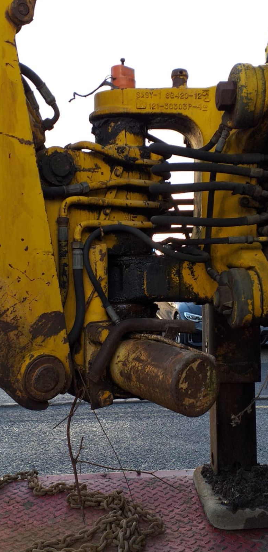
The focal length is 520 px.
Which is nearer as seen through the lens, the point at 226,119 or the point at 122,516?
the point at 226,119

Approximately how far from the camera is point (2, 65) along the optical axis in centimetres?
170

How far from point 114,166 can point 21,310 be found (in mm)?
714

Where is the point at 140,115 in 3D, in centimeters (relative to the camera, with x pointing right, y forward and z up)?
(3, 213, 66)

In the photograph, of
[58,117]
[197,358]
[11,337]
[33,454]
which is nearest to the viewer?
[197,358]

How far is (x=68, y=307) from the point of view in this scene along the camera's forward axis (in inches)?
77.2

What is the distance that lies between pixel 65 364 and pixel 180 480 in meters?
1.37

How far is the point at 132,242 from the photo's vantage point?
2.08 metres

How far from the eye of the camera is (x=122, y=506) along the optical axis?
8.10 feet

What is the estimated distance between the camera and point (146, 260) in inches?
80.4

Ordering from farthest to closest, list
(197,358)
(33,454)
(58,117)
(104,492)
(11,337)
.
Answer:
(33,454), (104,492), (58,117), (11,337), (197,358)

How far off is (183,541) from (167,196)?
1.46m

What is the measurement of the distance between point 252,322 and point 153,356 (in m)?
0.48

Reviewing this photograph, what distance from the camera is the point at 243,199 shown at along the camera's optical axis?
205 centimetres

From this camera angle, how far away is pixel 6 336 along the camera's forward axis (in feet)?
5.54

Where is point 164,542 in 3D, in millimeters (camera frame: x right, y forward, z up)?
(129, 2188, -1113)

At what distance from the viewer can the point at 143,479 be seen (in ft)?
9.35

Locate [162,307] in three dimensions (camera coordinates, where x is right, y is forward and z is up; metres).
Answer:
(0.46, 8.42, -0.51)

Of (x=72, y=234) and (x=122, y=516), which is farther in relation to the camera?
(x=122, y=516)

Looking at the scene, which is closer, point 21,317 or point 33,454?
point 21,317

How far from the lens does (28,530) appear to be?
2309mm

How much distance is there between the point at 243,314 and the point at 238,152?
2.24 feet

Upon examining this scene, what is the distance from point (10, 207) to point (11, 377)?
55cm
